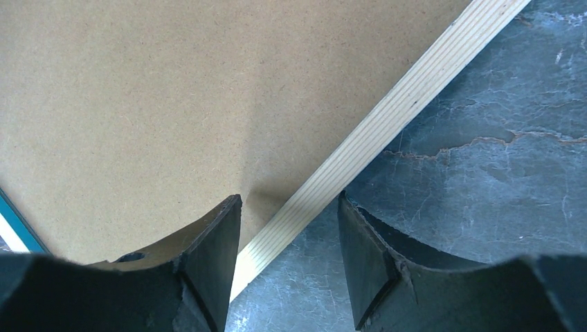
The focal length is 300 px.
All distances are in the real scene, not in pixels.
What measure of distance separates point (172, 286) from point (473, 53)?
0.134 m

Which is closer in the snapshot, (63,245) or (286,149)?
(286,149)

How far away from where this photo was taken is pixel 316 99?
5.74 inches

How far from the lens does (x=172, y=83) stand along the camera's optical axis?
6.53 inches

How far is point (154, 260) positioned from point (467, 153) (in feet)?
0.427

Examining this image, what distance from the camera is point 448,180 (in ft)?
0.447

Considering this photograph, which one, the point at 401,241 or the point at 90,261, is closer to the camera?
the point at 401,241

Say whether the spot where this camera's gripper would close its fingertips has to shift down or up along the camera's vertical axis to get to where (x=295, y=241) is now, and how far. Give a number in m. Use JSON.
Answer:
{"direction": "down", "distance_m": 0.024}

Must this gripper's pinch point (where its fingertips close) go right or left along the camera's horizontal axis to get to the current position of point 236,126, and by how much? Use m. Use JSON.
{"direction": "left", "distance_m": 0.028}

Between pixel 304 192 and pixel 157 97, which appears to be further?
pixel 157 97

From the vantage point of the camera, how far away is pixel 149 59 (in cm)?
16.9

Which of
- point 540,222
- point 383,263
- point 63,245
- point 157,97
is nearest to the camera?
point 383,263

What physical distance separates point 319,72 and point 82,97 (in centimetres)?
15.3

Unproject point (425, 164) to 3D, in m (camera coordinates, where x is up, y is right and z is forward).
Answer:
(0.001, 0.062, 0.139)

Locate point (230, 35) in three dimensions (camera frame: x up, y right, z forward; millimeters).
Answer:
(67, -31, 152)

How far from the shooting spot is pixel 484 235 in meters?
0.134

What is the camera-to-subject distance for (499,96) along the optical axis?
12.6 centimetres

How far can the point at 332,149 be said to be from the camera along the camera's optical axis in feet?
0.478

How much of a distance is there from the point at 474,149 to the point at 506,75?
0.033 m

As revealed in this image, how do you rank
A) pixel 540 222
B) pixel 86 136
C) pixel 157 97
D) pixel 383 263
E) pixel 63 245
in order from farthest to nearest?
pixel 63 245 → pixel 86 136 → pixel 157 97 → pixel 540 222 → pixel 383 263

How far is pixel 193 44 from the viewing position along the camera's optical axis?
159 millimetres

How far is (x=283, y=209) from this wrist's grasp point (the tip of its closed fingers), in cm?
0.5

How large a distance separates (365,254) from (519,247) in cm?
8.5

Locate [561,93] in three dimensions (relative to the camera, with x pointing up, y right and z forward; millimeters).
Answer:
(30, 108, 119)

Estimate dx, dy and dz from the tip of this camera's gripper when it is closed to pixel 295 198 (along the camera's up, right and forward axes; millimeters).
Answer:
(1, 4, -2)

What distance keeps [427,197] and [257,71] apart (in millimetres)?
103

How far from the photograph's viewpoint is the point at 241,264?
0.537 feet
